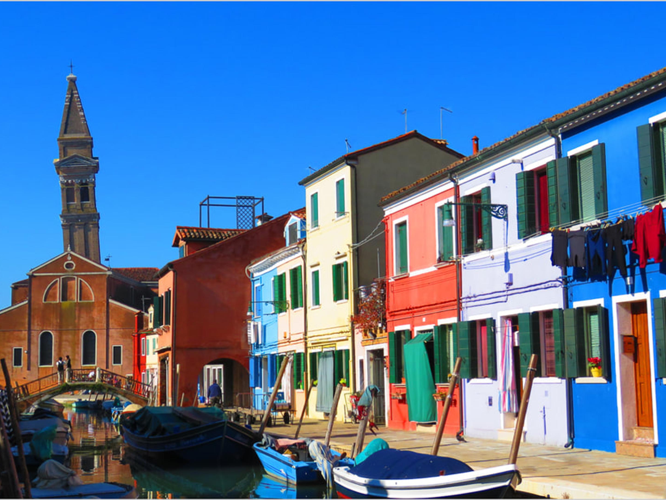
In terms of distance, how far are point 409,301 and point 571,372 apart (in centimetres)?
753

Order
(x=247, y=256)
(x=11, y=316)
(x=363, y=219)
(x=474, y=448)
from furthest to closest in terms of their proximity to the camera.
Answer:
(x=11, y=316) → (x=247, y=256) → (x=363, y=219) → (x=474, y=448)

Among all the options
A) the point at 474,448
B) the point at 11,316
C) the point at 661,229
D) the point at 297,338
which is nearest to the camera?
the point at 661,229

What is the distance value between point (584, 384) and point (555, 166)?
4.16 m

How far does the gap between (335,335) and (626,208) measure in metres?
14.3

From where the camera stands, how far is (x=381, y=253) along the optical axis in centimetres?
2699

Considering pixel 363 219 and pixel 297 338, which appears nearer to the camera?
pixel 363 219

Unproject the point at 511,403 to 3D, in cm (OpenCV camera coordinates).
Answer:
(374, 322, 1890)

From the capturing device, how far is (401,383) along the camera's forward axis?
2385cm

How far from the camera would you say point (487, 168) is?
2005cm

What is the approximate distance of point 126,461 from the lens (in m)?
25.6

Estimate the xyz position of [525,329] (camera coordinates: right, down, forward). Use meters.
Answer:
(3.89, 1.60, 18.17)

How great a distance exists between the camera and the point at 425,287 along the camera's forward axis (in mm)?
22761

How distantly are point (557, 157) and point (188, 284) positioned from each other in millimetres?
24642

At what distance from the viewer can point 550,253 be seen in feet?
57.7

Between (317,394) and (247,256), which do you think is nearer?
(317,394)

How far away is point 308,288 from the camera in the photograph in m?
31.1

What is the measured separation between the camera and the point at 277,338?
3489 cm

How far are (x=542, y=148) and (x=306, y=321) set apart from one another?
49.3ft

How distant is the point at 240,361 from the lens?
39.9 metres

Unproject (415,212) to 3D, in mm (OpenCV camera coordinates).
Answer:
(2157, -973, 23399)

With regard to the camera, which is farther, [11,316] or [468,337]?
[11,316]

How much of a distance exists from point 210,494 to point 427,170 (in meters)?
13.3
